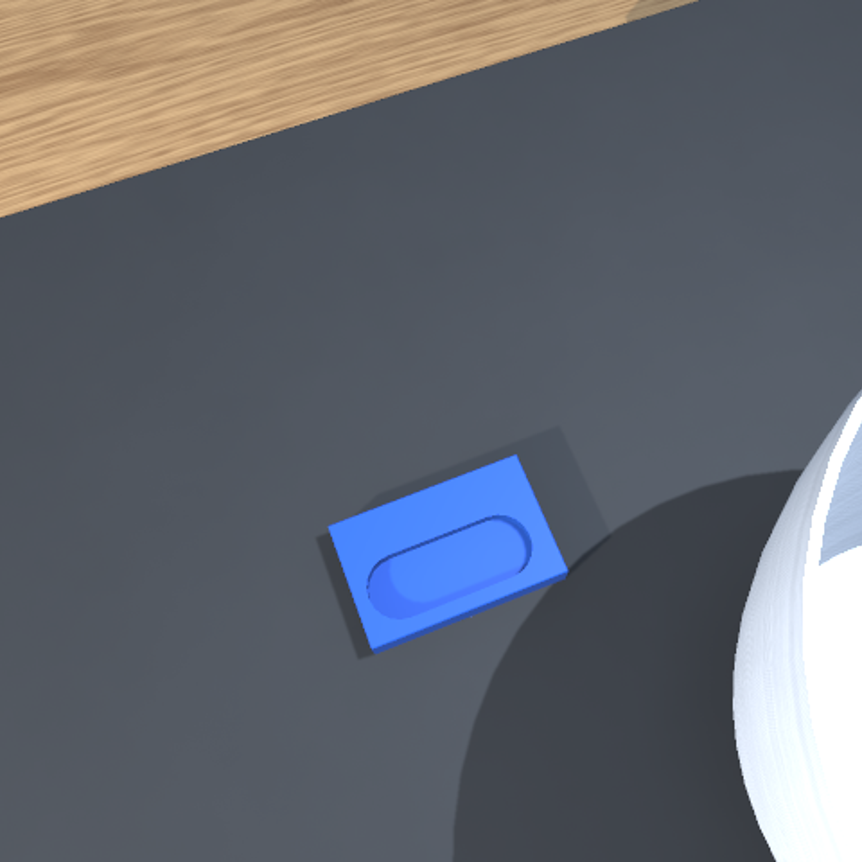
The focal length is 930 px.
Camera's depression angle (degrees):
69
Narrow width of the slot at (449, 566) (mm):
29
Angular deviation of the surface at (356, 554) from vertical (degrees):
90
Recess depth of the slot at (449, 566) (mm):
7
